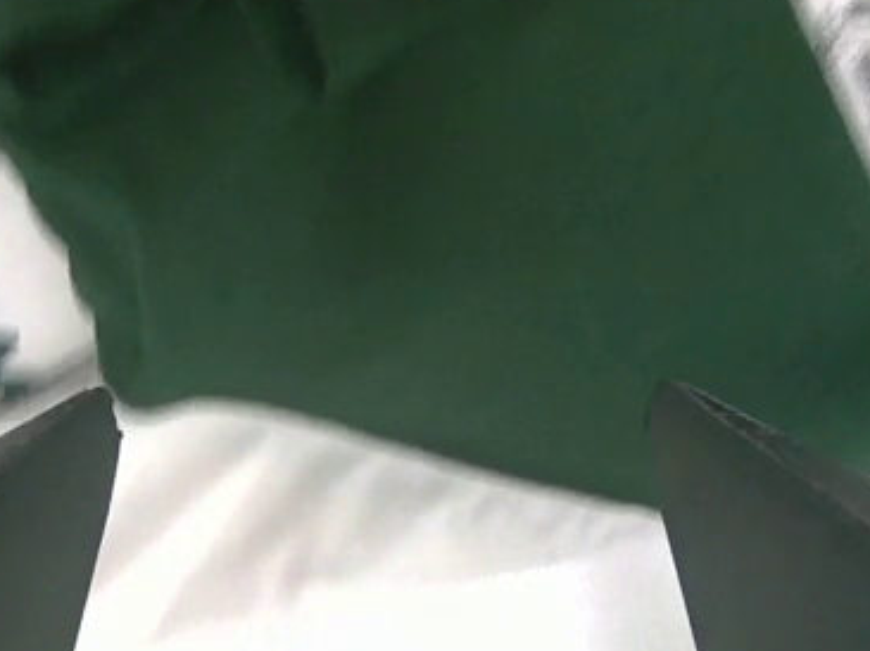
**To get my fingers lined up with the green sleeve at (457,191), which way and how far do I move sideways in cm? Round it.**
2 centimetres right

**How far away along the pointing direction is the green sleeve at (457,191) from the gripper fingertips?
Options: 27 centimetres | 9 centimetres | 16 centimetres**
9 centimetres

